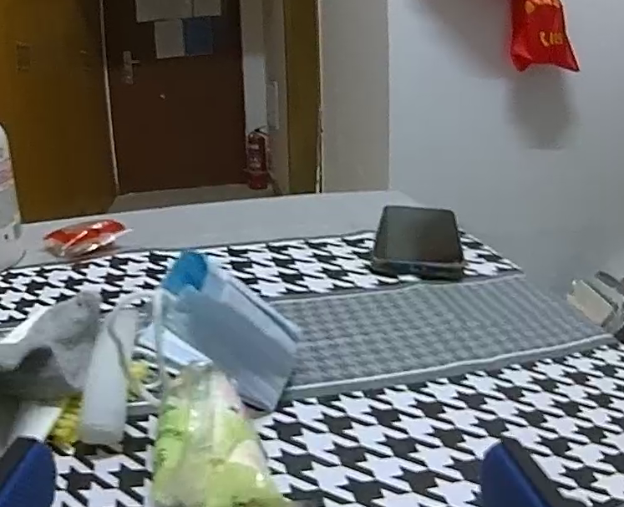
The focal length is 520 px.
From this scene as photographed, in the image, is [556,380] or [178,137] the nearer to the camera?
[556,380]

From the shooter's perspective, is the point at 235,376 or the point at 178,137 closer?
the point at 235,376

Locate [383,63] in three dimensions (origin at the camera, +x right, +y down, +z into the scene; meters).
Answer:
(0.207, -0.534, 1.360)

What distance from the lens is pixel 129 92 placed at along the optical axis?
11.756 ft

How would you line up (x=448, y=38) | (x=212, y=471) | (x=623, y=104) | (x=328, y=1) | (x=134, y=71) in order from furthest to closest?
(x=134, y=71) → (x=328, y=1) → (x=623, y=104) → (x=448, y=38) → (x=212, y=471)

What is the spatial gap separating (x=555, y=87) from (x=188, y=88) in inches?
114.20

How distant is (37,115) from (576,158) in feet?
7.11

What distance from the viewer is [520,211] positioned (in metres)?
1.55

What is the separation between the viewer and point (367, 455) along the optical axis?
0.702 feet

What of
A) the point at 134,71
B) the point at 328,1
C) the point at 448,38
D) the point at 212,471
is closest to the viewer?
the point at 212,471

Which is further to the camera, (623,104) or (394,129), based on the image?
(623,104)

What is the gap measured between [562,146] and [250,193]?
8.280 ft

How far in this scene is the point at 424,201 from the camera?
1476mm

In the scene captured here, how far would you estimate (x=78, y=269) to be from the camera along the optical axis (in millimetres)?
423

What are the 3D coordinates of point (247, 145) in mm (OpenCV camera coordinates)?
(-483, -830, 3857)

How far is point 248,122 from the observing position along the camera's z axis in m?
3.85

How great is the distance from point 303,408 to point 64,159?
2580 millimetres

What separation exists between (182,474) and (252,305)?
0.09m

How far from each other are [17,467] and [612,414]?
268 millimetres

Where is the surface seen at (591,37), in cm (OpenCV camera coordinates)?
(92.6, -72.0, 139.3)

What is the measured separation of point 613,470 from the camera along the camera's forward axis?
0.19 m

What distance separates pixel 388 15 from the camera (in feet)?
4.22

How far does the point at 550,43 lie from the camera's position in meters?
1.28
